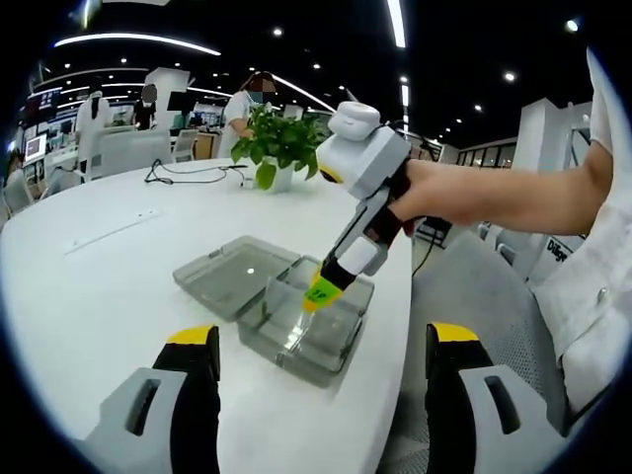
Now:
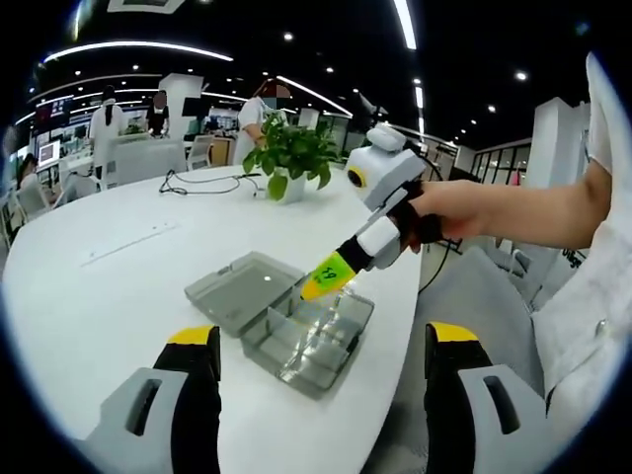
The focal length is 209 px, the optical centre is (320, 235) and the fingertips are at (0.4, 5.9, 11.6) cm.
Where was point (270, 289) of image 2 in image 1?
[264, 272]
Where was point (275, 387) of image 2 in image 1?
[276, 374]
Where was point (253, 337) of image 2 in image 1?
[250, 321]
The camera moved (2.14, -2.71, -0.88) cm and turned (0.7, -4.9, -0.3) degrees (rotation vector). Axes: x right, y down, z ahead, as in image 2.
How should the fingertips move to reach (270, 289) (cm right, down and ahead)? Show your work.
In image 1: (264, 272)
Lens distortion: too large to triangulate
Depth by eye ≈ 30.6 cm
Right of the camera ≈ -7.7 cm
Down from the camera ≈ 8.3 cm
From the fingertips = (right, down, depth) − fingertips = (-7.7, 8.3, 30.6) − (0.4, 5.9, 11.6) = (-8.1, 2.4, 19.0) cm
Between the fingers? no
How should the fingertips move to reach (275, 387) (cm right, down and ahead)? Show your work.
In image 1: (276, 374)
Lens distortion: too large to triangulate
Depth by eye ≈ 18.9 cm
Right of the camera ≈ -5.2 cm
Down from the camera ≈ 17.5 cm
From the fingertips = (right, down, depth) − fingertips = (-5.2, 17.5, 18.9) − (0.4, 5.9, 11.6) = (-5.6, 11.6, 7.3) cm
Between the fingers? no
